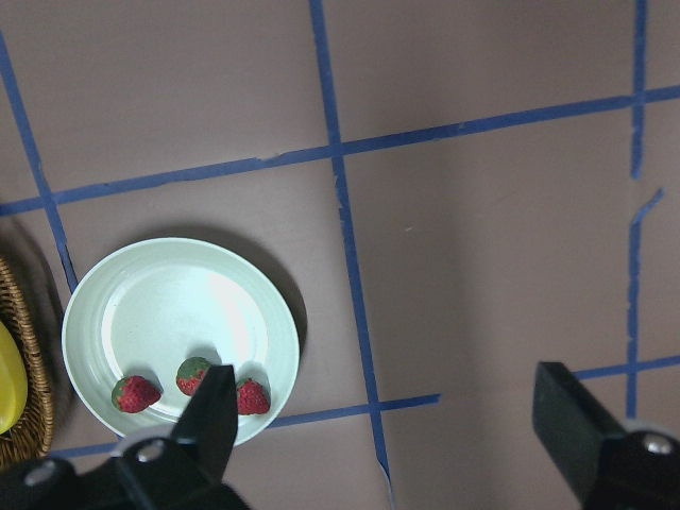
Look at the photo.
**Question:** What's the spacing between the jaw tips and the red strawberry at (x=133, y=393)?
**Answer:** 33.4 cm

